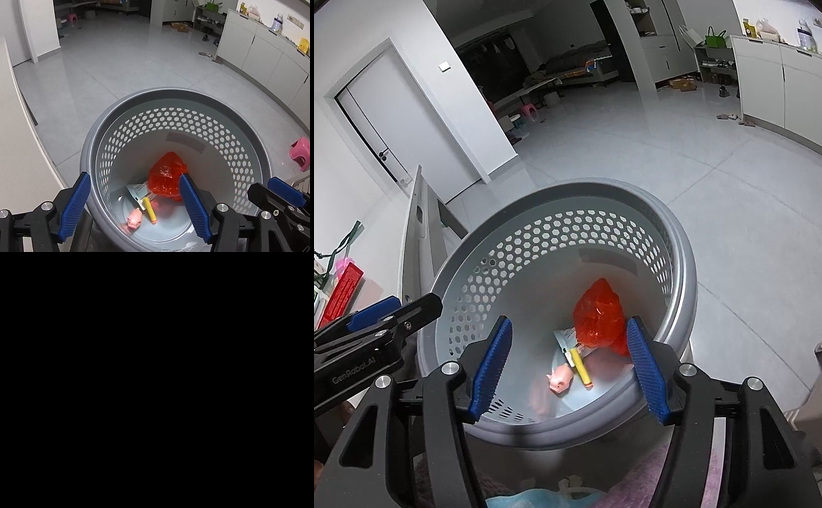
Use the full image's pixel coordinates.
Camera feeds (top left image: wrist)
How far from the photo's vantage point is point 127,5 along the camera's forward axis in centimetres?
333.1

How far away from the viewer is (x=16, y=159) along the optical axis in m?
0.12

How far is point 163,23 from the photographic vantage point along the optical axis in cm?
309.8

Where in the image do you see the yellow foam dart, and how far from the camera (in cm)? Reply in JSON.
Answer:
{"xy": [150, 209], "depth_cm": 34.1}

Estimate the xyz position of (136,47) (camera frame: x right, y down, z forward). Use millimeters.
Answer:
(-235, -1092, 2058)

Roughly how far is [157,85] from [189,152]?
1244 millimetres

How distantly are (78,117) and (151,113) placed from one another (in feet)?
3.32

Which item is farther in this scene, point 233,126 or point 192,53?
point 192,53

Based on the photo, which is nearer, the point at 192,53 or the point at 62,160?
the point at 62,160

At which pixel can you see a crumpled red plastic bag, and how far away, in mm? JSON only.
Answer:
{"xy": [166, 177], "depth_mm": 336}

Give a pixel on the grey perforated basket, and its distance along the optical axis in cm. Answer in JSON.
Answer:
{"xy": [251, 152], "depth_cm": 23.1}

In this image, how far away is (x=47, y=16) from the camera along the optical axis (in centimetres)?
136.7

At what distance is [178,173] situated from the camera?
319 mm

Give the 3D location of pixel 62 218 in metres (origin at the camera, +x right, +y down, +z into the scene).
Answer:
(-0.044, 0.045, 0.060)

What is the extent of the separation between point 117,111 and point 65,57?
2.07 meters

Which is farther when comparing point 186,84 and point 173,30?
point 173,30

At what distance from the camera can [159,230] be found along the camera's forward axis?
0.33 m

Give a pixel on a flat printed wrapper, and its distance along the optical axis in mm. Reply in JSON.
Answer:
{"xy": [139, 190], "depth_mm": 365}

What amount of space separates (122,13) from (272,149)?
459.0cm

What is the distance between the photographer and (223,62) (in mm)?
2115

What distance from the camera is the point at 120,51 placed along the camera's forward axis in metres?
1.94
